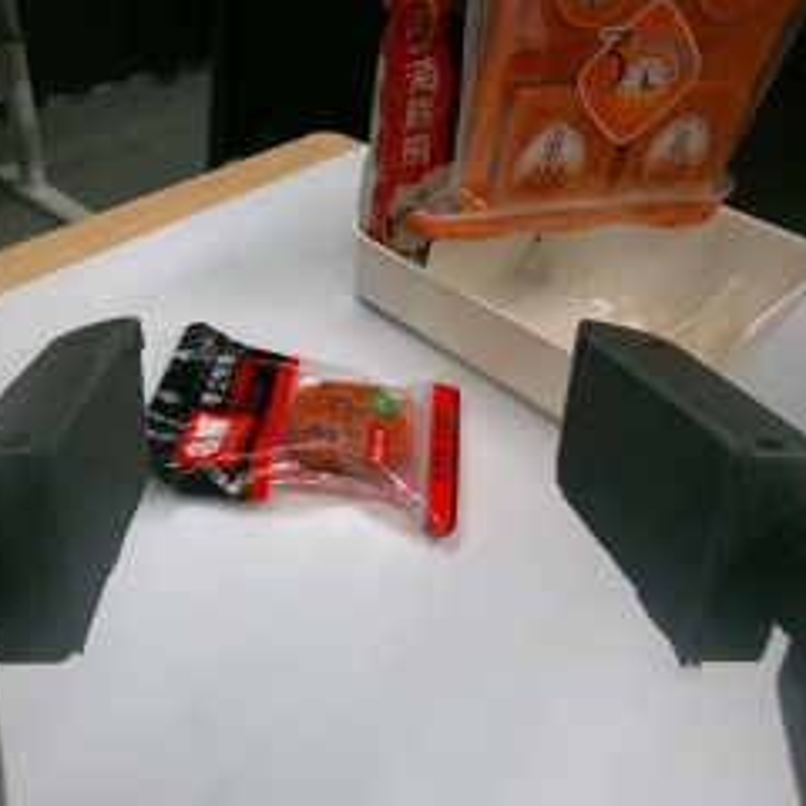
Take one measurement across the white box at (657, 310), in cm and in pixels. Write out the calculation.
True size ≈ 19.9 cm
Edges: (410, 327), (799, 301)
Size in pixels = √((799 - 410)² + (327 - 301)²) = 390 px
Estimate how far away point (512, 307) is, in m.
0.482
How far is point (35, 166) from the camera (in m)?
1.841
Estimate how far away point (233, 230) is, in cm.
53.6
